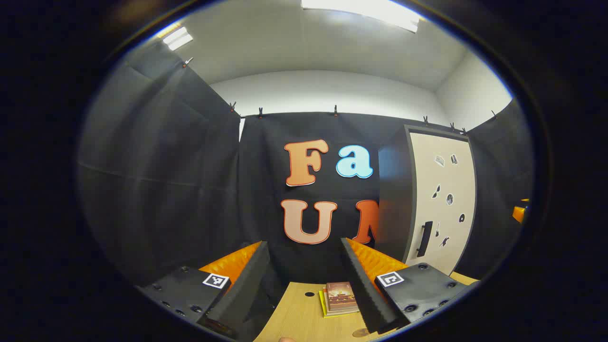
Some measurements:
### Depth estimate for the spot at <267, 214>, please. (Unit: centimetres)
93.6cm

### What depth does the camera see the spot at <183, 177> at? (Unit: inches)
20.0in

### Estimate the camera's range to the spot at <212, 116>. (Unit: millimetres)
705mm

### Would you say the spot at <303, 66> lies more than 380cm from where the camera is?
No

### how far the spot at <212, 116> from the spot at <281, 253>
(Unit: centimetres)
106.9cm

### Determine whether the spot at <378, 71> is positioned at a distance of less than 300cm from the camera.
Yes

